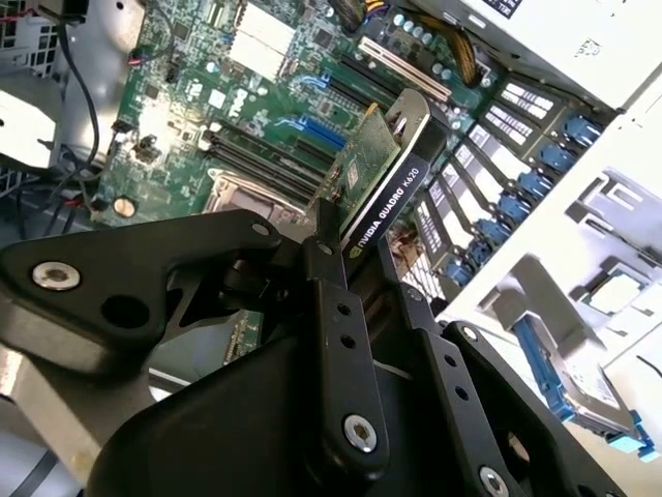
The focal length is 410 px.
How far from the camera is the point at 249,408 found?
6.6 centimetres

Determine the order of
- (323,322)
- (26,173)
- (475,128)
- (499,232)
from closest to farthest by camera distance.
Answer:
1. (323,322)
2. (499,232)
3. (475,128)
4. (26,173)

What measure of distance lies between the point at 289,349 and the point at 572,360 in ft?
1.149

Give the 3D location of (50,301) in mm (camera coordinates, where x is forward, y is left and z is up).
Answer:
(60, 41, -8)

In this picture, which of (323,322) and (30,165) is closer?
(323,322)

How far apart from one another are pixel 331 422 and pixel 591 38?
0.762 feet

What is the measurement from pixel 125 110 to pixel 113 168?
0.199 feet

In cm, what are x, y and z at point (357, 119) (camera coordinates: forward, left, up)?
(36.7, -2.5, 11.5)

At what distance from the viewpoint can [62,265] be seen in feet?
0.220

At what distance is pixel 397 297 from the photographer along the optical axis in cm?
11.9

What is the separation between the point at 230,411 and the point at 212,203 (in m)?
0.365

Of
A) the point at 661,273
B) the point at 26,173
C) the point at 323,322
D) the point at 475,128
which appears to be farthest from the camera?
the point at 661,273

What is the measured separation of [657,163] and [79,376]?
51.1 centimetres

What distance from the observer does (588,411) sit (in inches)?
14.63

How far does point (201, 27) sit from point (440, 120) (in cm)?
29.0

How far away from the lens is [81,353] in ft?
0.200

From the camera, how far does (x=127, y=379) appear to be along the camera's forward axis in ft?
0.217

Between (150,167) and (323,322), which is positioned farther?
(150,167)

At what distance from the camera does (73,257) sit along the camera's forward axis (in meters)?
0.070

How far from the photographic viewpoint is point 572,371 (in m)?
0.414

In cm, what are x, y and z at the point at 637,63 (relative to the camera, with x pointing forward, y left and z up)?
(20.7, -15.7, 9.4)

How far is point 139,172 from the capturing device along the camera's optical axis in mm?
397
